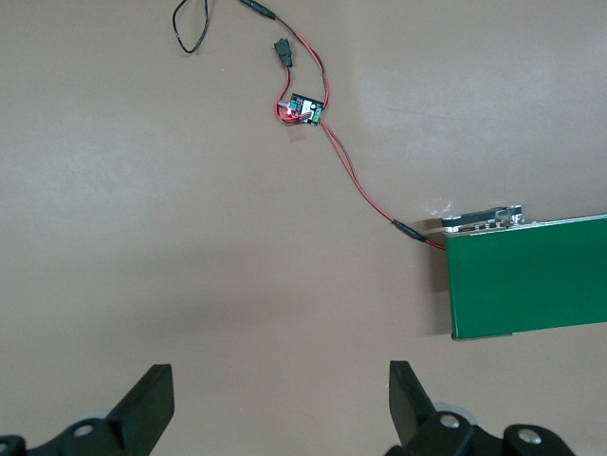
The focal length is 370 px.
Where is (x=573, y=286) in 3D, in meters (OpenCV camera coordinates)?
(0.369, 0.075, 0.503)

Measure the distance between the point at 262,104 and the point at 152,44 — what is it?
7.30 inches

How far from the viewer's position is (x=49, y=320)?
61.2 cm

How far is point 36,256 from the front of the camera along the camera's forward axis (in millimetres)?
596

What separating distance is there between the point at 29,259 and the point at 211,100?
39.7cm

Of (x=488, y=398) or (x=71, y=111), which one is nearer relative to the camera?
(x=71, y=111)

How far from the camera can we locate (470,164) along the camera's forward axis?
1.810ft

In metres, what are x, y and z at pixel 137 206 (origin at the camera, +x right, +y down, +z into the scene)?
(-0.266, -0.040, 0.579)

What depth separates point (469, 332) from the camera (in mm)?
519

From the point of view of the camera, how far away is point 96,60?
54.7cm

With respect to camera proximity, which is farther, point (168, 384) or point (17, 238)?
point (17, 238)

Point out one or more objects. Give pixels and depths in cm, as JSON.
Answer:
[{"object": "circuit board", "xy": [303, 109], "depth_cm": 53.9}]

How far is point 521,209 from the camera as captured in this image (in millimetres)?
523

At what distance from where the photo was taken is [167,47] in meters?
0.54

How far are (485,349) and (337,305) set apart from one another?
0.827 ft

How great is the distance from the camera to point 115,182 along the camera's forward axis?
575mm

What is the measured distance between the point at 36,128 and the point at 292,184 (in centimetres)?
40.7
